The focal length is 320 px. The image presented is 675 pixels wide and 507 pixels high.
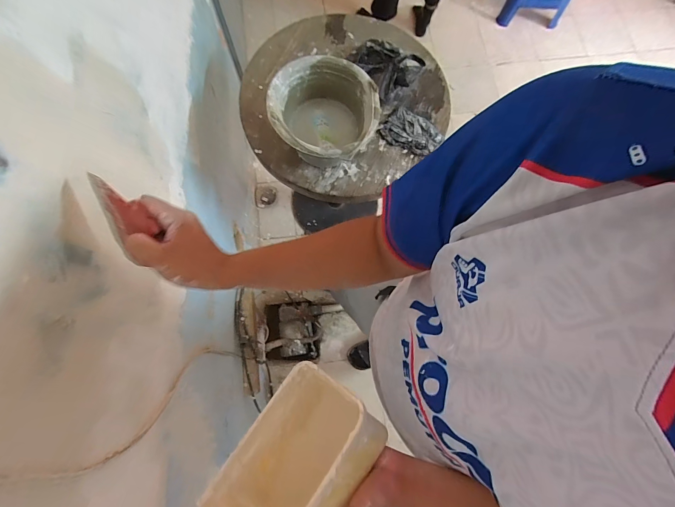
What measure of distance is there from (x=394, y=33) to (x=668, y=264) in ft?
3.599

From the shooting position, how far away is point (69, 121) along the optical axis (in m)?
0.415

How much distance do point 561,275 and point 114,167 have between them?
591mm

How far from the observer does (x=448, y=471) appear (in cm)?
41.7

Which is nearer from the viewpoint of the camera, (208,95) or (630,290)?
(630,290)

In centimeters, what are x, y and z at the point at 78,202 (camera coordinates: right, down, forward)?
(-33.2, -6.6, 41.2)

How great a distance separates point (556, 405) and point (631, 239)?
106mm

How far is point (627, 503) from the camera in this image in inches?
6.62

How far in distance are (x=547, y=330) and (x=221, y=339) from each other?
2.939ft

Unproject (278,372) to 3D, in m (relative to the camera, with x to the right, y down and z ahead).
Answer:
(-0.262, 0.529, 1.435)

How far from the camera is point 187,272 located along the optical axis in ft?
1.197

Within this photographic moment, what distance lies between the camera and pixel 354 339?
1495 mm

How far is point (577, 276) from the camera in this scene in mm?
183

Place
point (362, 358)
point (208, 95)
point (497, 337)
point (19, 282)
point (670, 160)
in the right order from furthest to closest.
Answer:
point (362, 358), point (208, 95), point (19, 282), point (497, 337), point (670, 160)

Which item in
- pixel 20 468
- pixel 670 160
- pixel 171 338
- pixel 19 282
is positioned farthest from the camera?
pixel 171 338

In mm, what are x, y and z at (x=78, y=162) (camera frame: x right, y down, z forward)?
(-338, -119, 421)

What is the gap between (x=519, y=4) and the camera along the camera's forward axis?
185.9 cm

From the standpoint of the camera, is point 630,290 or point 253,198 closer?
point 630,290

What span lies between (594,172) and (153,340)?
2.078ft

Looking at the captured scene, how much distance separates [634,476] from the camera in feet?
0.535

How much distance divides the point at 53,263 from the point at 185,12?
3.060 feet

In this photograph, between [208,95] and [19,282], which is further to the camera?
[208,95]

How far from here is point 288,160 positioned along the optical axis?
86.7 centimetres
